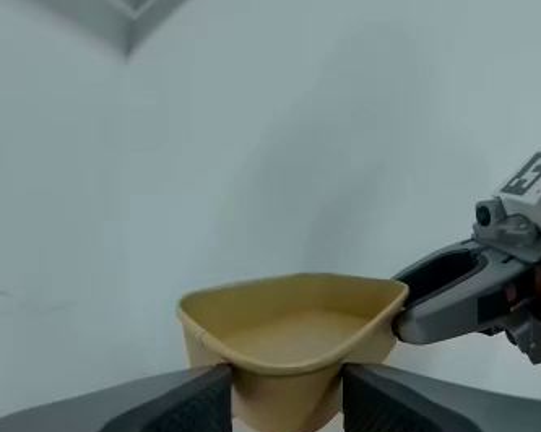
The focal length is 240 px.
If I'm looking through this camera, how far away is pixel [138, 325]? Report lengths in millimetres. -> Maybe 749 mm.
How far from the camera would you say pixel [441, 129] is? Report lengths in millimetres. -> Approximately 527 mm.
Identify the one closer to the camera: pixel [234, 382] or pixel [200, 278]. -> Closer: pixel [234, 382]
